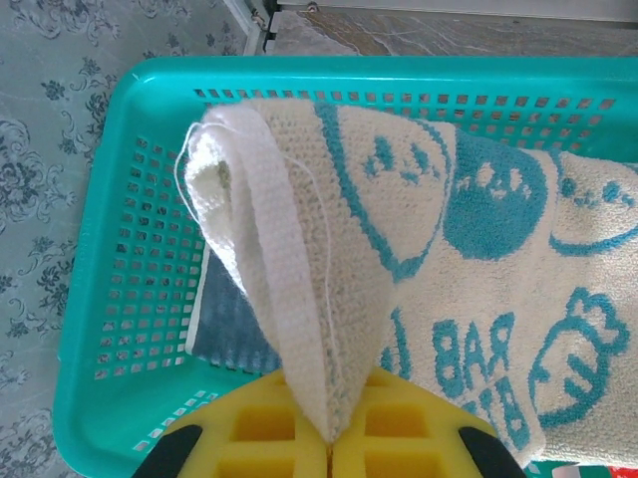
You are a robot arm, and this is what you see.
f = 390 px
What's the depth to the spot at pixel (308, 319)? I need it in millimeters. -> approx. 67 mm
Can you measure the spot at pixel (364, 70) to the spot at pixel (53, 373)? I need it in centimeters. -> approx. 28.3 cm
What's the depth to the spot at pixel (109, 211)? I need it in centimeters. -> approx. 25.3 cm
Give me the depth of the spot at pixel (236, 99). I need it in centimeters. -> approx. 26.0 cm
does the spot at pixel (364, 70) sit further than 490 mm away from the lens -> nope
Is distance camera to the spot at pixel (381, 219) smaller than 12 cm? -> yep
